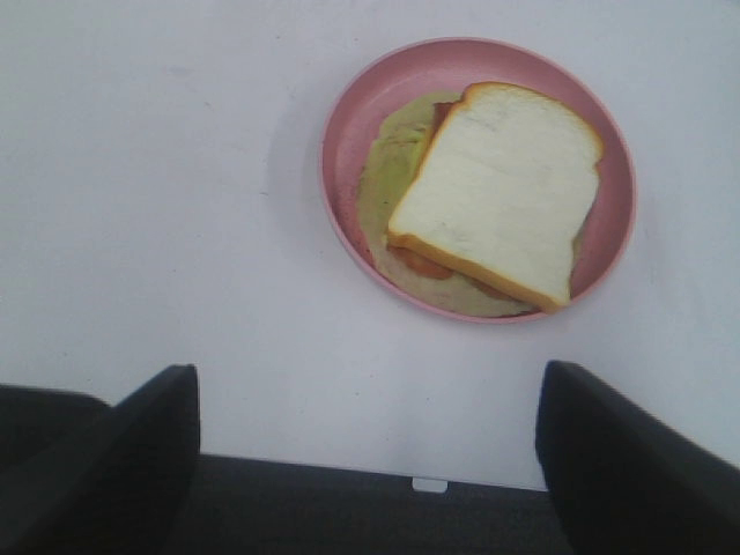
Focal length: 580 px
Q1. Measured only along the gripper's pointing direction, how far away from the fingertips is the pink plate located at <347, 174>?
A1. roughly 284mm

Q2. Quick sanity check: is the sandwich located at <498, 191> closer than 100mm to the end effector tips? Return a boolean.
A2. false

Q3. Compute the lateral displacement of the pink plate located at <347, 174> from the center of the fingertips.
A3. left by 9mm

